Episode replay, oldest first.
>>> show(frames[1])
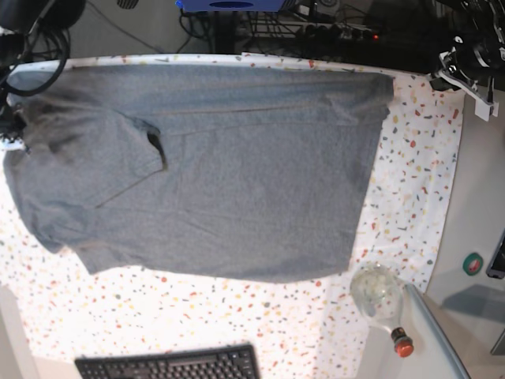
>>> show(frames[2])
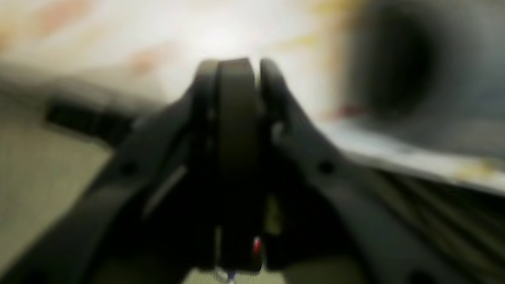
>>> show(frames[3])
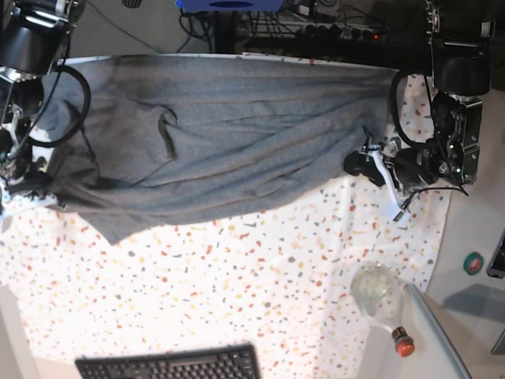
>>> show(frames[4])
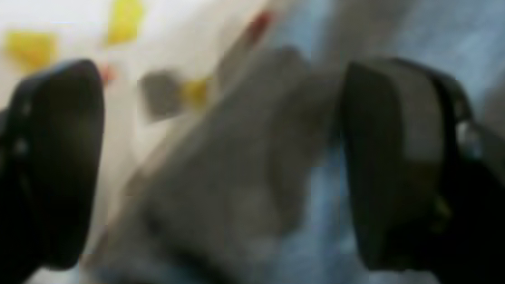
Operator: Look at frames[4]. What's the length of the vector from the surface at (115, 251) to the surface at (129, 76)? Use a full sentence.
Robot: In the real scene, the surface at (115, 251) and the surface at (129, 76) are separated by 1.8in, point to point.
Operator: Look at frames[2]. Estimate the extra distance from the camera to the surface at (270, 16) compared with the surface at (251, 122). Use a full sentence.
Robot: From the viewpoint, the surface at (270, 16) is farther than the surface at (251, 122) by approximately 2.5in.
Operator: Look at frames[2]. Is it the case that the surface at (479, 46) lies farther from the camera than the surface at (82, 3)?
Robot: Yes
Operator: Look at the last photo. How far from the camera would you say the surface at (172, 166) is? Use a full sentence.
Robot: The distance from the camera to the surface at (172, 166) is 4.9in.
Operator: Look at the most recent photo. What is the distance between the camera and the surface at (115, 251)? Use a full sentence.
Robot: The estimated depth of the surface at (115, 251) from the camera is 5.1in.
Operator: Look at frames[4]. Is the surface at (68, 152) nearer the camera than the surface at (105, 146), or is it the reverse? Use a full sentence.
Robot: In the depth comparison of the surface at (68, 152) and the surface at (105, 146), the closer one is the surface at (68, 152).
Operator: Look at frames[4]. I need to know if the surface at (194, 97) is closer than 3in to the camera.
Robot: No
